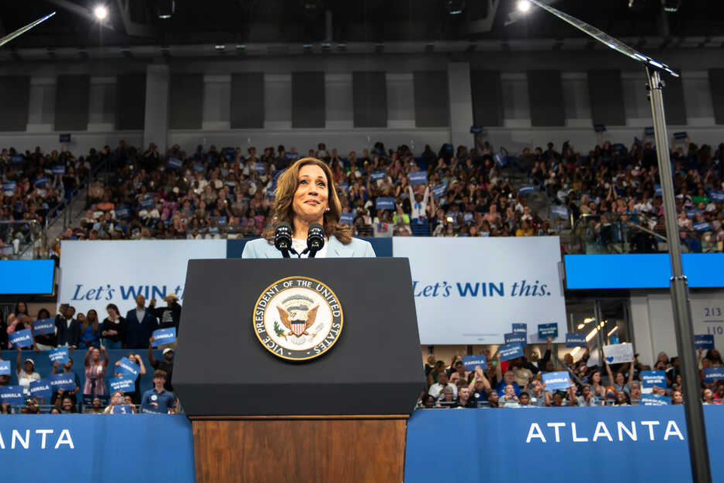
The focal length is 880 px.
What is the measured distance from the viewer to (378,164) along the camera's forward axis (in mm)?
23397

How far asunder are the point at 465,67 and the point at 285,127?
561 cm

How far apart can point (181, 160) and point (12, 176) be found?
441cm

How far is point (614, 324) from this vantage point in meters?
20.0

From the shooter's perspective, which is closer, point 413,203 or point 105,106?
point 413,203

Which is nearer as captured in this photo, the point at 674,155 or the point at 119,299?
the point at 119,299

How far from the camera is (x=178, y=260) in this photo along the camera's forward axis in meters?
17.9

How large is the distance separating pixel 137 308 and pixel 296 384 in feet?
42.2

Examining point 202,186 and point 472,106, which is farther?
point 472,106

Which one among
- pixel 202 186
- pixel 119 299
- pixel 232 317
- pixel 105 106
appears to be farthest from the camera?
pixel 105 106

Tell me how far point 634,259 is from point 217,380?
16267 mm

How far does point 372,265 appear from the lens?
11.5ft

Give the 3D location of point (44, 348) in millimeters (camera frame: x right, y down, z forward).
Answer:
(-5569, 1868, 15065)

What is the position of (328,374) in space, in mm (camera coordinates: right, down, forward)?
(-126, 501, 3295)

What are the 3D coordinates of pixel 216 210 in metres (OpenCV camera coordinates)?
(-3.30, -0.69, 19.80)

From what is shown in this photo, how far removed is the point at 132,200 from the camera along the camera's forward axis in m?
21.5

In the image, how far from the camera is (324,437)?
11.1 feet

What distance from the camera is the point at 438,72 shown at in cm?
2668

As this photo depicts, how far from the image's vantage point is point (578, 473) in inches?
160

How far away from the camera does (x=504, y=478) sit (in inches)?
159

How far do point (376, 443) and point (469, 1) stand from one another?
2418cm

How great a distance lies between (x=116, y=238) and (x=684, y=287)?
16013 mm

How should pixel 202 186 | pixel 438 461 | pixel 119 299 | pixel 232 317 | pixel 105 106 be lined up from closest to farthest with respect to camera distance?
1. pixel 232 317
2. pixel 438 461
3. pixel 119 299
4. pixel 202 186
5. pixel 105 106
